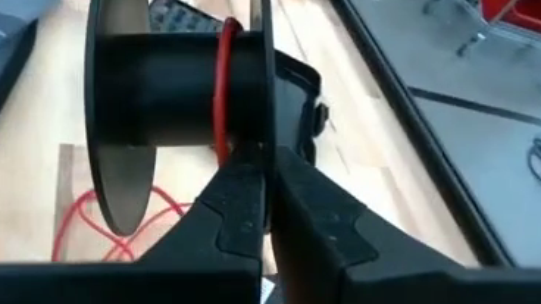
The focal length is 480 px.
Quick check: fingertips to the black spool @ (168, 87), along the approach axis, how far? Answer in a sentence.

Moving straight along its axis, the tool tip reaches the level of the black spool @ (168, 87) after 0.022 m.

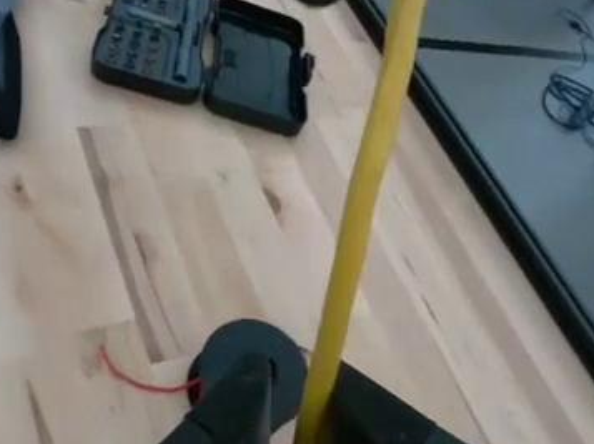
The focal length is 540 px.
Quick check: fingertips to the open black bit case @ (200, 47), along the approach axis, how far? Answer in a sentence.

Moving straight along its axis, the tool tip reaches the level of the open black bit case @ (200, 47) after 0.420 m.

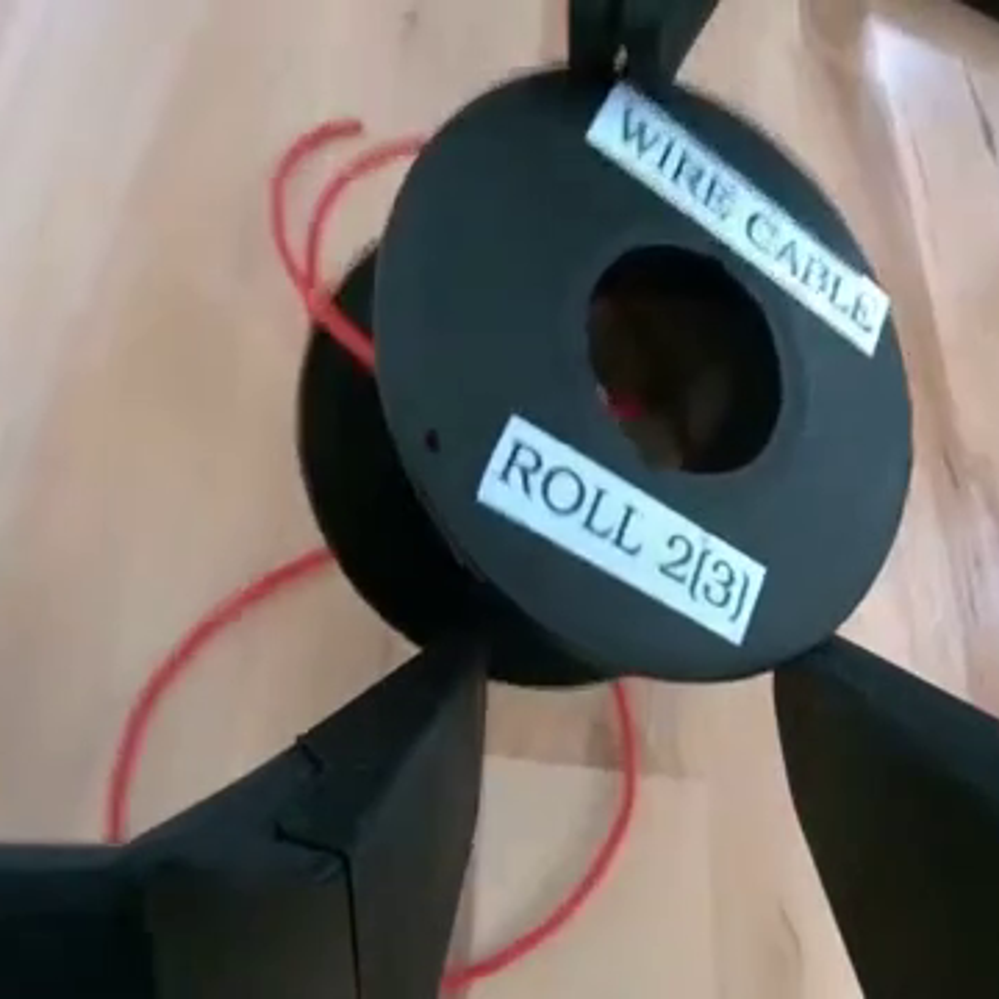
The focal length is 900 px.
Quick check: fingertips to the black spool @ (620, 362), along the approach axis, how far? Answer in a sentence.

Moving straight along its axis, the tool tip reaches the level of the black spool @ (620, 362) after 0.013 m.

